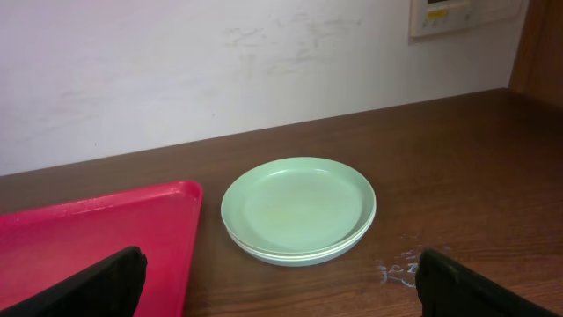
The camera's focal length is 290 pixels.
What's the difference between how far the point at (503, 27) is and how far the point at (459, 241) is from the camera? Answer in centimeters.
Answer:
27.8 cm
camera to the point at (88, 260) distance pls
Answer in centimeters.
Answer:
35.0 cm
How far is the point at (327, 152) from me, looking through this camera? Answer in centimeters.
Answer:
49.5 cm
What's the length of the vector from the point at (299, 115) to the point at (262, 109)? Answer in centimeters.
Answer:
8.2 cm
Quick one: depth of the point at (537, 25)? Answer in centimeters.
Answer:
55.4 cm
